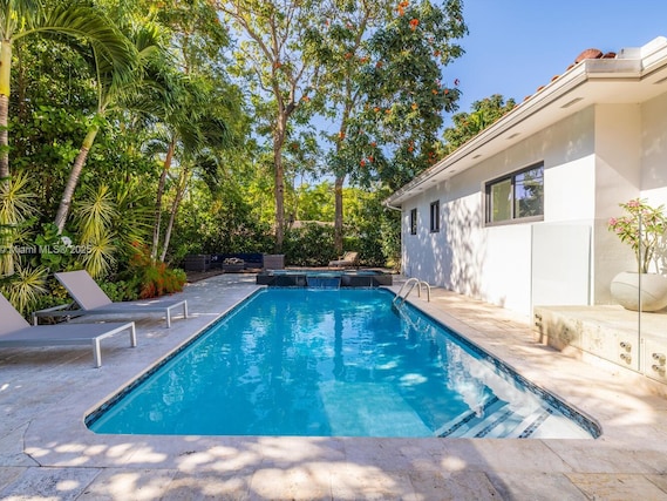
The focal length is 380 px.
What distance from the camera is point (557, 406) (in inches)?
138

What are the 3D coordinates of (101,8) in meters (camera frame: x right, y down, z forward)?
(-3.83, -3.98, 6.15)

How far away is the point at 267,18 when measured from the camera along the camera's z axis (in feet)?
54.5

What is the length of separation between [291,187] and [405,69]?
1105cm

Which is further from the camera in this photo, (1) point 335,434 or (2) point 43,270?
(2) point 43,270

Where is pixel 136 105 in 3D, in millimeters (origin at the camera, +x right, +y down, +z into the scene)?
(-4589, -3381, 8709)

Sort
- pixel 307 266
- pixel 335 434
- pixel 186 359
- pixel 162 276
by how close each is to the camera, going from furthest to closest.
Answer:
pixel 307 266 > pixel 162 276 > pixel 186 359 > pixel 335 434

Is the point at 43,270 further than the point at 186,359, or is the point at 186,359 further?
the point at 43,270

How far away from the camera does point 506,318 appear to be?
23.0ft

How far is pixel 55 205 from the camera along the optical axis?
24.2 ft

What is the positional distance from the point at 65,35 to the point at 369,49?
12.1 meters

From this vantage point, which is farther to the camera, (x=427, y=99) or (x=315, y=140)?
(x=315, y=140)

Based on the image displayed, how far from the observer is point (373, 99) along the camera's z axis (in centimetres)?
1631

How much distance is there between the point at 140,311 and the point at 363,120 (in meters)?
12.7

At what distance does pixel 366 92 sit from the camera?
16098mm

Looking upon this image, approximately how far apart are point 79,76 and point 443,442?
29.9 ft

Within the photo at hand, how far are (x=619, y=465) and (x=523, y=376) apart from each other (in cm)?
156

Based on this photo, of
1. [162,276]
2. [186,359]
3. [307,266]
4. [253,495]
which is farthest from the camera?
[307,266]

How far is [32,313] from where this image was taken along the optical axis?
5.55 metres

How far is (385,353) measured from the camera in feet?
19.1

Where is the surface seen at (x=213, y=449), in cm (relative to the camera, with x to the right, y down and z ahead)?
(-82, 137, 259)

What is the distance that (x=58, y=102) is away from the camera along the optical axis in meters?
7.24

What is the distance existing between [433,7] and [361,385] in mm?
16651
